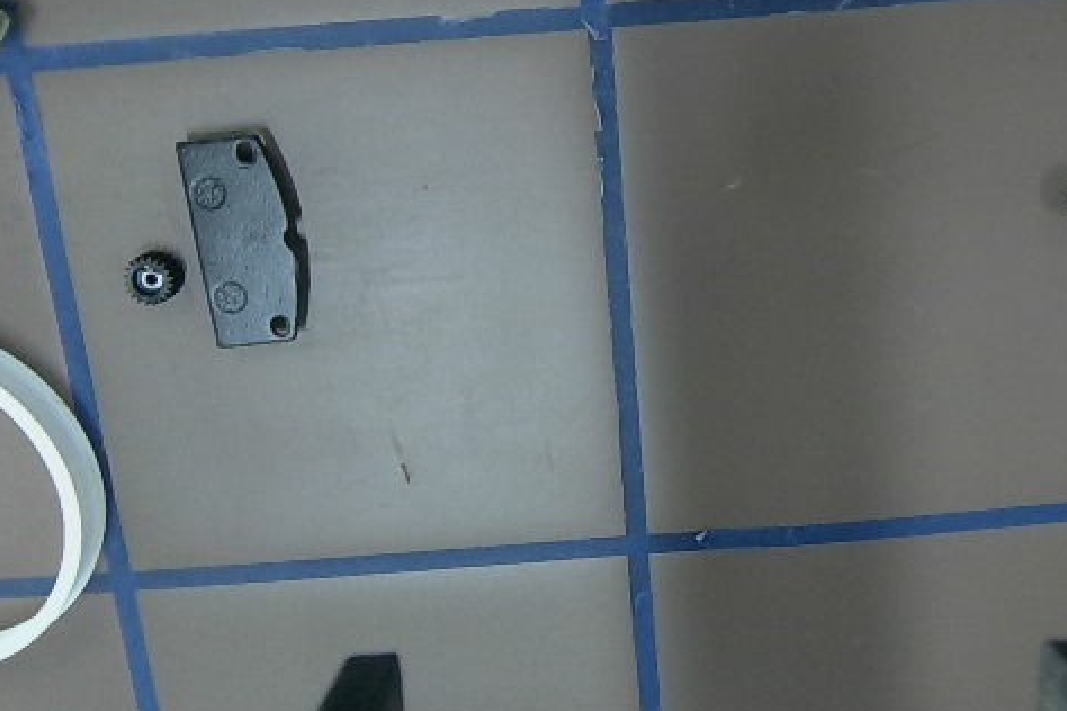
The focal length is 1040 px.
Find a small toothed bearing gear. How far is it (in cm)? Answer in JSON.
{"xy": [158, 271], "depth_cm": 44.1}
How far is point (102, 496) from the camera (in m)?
0.472
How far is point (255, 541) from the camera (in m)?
0.481
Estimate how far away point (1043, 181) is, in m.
0.445
